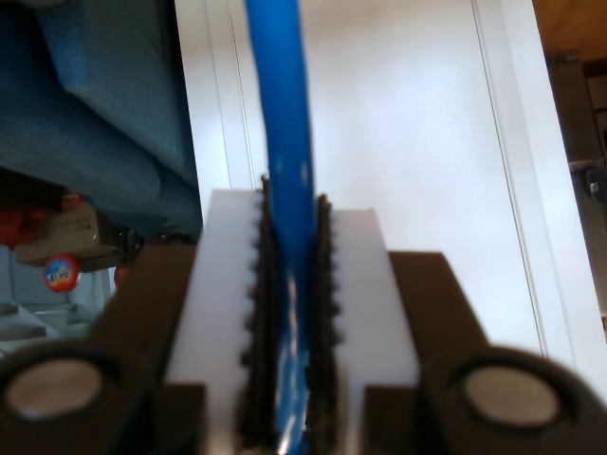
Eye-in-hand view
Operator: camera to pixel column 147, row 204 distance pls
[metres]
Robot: It's about 1.66 metres away.
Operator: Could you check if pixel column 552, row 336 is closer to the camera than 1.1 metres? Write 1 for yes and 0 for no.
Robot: 0
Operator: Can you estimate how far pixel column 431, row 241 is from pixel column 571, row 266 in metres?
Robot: Around 0.39 metres, point to point.
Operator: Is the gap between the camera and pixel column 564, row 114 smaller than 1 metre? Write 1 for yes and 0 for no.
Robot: 0
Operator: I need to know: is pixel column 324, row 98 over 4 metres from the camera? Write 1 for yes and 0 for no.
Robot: 0
